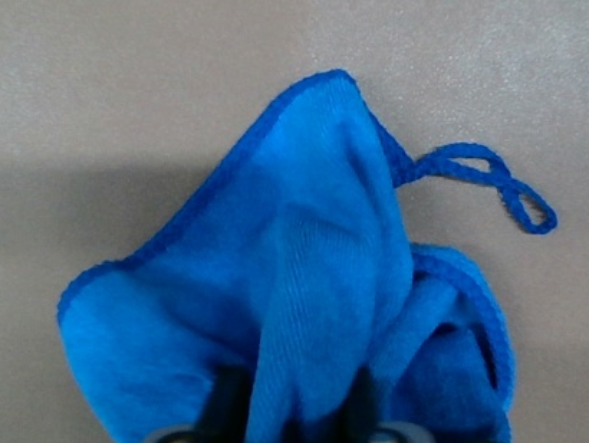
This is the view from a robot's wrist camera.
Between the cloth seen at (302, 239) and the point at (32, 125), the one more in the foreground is the cloth seen at (302, 239).
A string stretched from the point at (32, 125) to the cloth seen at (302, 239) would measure 0.103 m.
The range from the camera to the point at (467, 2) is 0.163 m.
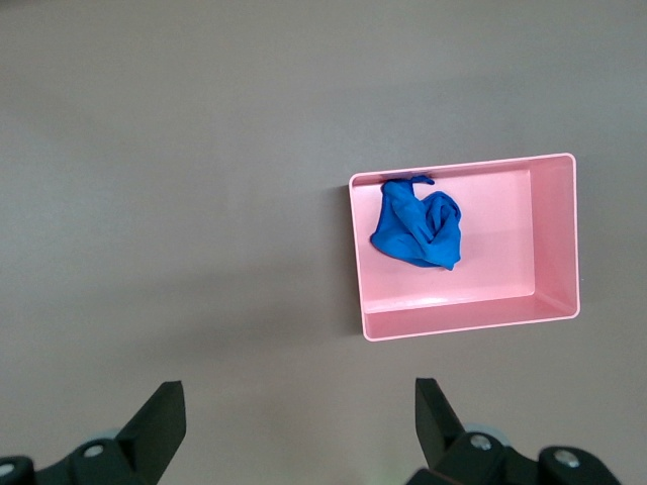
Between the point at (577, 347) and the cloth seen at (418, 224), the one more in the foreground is the cloth seen at (418, 224).
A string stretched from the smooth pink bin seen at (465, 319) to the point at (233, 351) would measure 0.385 m.
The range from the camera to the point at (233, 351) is 0.665 m.
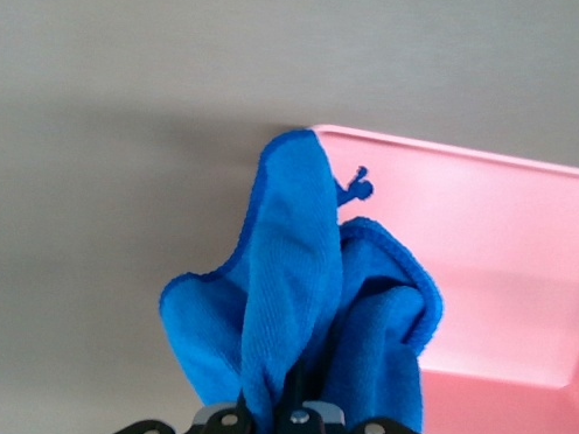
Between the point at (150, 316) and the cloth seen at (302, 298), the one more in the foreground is the cloth seen at (302, 298).
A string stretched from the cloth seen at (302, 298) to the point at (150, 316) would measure 0.335 m.
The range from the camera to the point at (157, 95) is 0.380 m.
